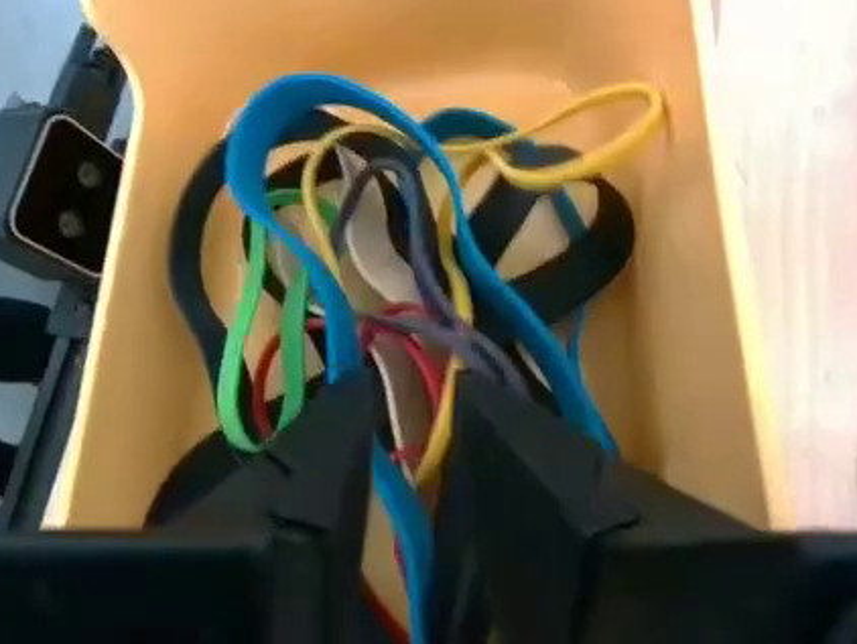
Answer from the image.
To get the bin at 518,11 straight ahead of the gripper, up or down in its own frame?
up
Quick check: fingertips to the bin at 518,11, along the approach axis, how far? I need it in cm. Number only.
10.3
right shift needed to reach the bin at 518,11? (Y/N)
Y
